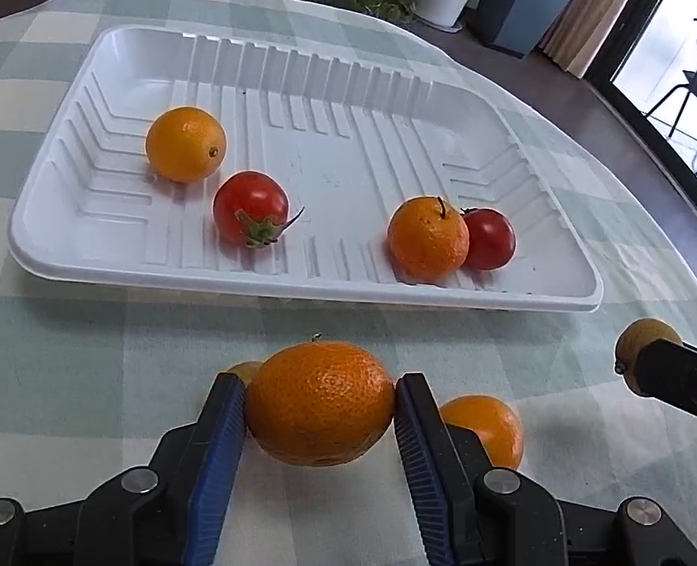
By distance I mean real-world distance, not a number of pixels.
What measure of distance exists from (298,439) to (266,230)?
4.93 inches

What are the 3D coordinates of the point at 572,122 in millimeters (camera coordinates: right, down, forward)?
(1074, -747, 2054)

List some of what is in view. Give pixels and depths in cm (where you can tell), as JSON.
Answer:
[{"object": "white ribbed tray", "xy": [532, 296]}, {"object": "large mandarin", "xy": [321, 415], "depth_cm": 11.0}]

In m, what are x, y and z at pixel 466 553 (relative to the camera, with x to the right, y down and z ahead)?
(0.019, 0.042, 0.065)

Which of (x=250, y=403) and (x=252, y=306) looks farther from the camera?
(x=252, y=306)

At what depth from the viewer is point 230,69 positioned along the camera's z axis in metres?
0.313

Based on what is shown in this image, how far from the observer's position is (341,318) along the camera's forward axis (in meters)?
0.226

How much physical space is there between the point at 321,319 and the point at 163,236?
0.085 metres

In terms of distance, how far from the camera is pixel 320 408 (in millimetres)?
110

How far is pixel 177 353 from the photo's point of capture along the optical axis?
188mm

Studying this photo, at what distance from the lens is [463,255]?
24.8 centimetres

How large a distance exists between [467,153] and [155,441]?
1.009 feet

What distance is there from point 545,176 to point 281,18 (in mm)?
292

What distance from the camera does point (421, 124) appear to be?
14.63 inches

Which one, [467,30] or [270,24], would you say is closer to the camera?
[270,24]

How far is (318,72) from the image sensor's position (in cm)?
33.2

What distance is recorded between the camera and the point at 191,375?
184mm

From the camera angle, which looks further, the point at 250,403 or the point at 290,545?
the point at 290,545
